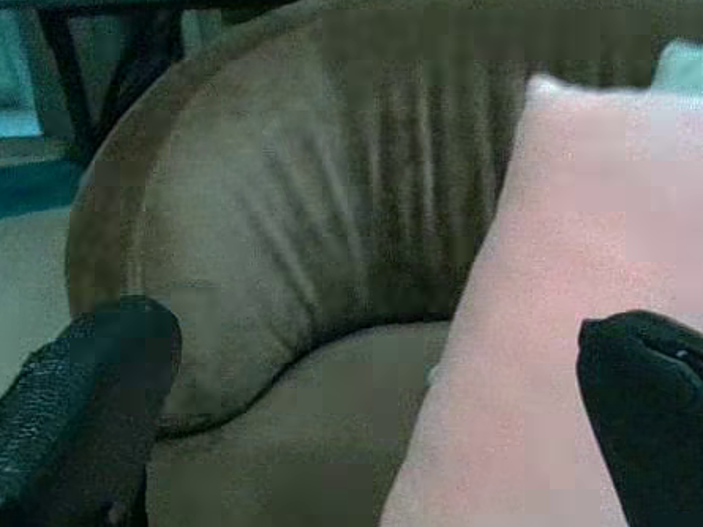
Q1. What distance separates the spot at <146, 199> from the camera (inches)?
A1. about 22.1 inches

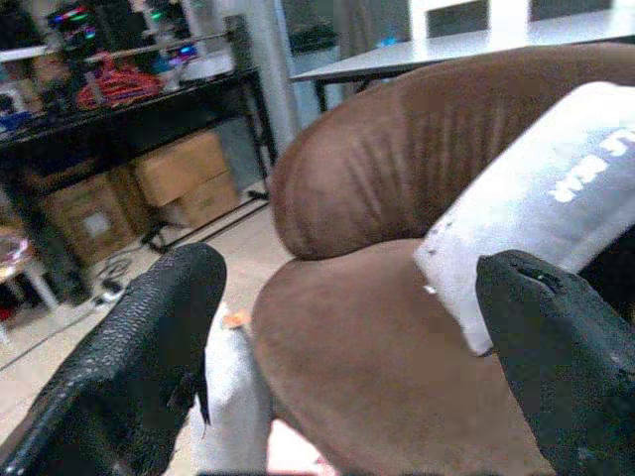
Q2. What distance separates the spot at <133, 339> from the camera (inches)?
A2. about 2.5 inches

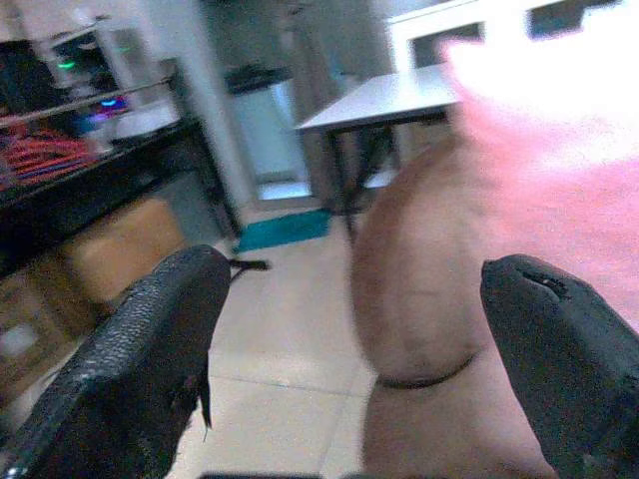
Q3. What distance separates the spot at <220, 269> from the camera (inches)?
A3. about 3.8 inches

